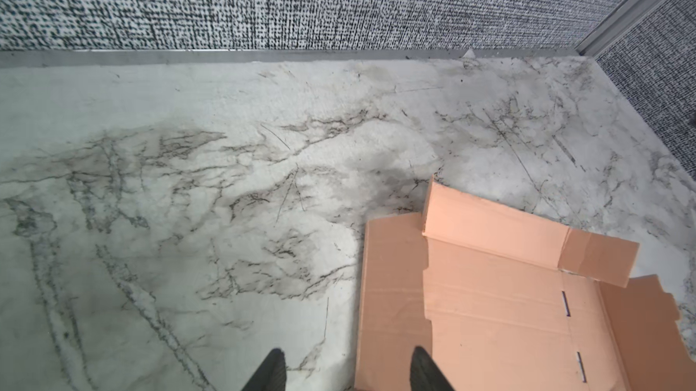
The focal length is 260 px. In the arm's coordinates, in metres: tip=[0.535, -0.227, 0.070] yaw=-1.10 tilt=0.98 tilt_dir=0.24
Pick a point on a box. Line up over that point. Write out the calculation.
Box: pixel (551, 339)
Where the gripper would land: (309, 362)
Offset right in the picture ≈ 0.187 m
Offset up in the picture ≈ 0.013 m
Picture right, in the arm's axes = (cos(yaw), sin(yaw)) = (cos(-1.10), sin(-1.10)) = (0.454, -0.891)
Picture up, in the arm's axes = (-sin(yaw), cos(yaw)) = (0.891, 0.454)
Move = offset right * picture right + offset up * picture up = 0.187 * (0.454, -0.891) + 0.013 * (0.891, 0.454) = (0.096, -0.161) m
Target = tip + move = (0.535, -0.227) + (0.096, -0.161) = (0.631, -0.388) m
Distance to move = sqrt(0.096^2 + (-0.161)^2) = 0.187 m
Lined up before the move (within 0.02 m)? 0.187 >= 0.02, so no
